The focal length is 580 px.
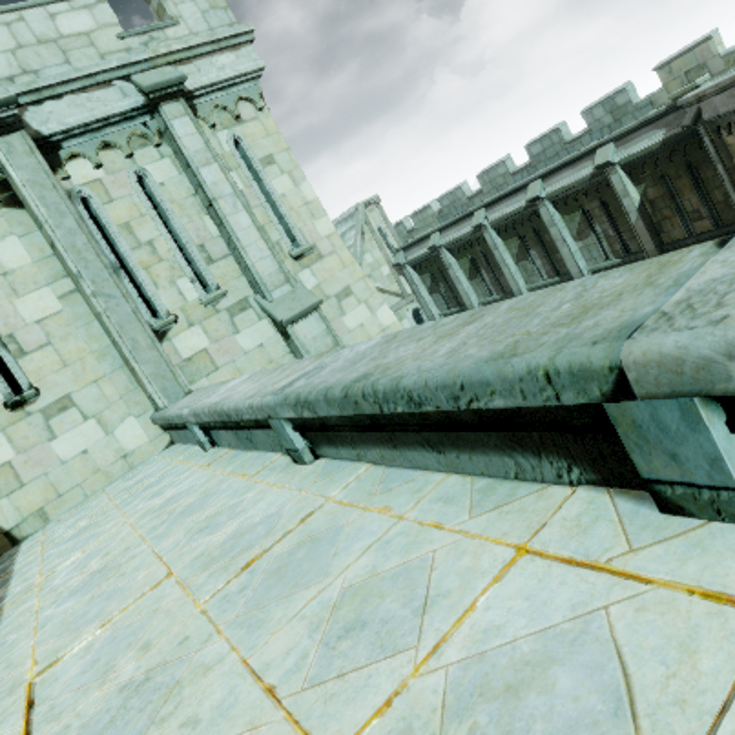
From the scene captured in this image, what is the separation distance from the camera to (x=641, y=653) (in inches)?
56.2

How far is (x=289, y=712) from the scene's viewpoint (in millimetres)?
1966

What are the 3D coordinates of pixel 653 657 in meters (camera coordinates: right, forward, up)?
(0.68, 1.40, -0.67)

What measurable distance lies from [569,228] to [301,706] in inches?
952

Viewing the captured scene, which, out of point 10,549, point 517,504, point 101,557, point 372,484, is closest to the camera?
point 517,504

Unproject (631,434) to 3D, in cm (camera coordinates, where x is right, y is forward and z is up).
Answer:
(77, 169, -19)

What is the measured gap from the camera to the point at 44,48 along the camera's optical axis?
9.15 m

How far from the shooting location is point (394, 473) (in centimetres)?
330

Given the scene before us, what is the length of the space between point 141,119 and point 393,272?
24116 mm

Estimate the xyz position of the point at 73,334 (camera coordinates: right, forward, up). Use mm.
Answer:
(-4529, 9283, 550)

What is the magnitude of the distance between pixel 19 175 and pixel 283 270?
421cm

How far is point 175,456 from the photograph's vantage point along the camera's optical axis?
8.14m

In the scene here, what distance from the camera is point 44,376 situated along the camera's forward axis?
9.07 metres

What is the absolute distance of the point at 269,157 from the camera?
11.0 meters

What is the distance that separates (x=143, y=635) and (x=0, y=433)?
6910mm

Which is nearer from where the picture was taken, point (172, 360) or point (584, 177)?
point (172, 360)

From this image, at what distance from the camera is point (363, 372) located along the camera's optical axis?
10.5 feet

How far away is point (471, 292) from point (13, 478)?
24.5 m

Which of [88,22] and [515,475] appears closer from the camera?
[515,475]

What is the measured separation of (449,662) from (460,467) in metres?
1.12

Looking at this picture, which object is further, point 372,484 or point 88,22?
point 88,22

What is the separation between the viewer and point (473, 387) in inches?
84.8

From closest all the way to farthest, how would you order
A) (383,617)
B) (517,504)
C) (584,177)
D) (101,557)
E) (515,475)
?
1. (383,617)
2. (517,504)
3. (515,475)
4. (101,557)
5. (584,177)
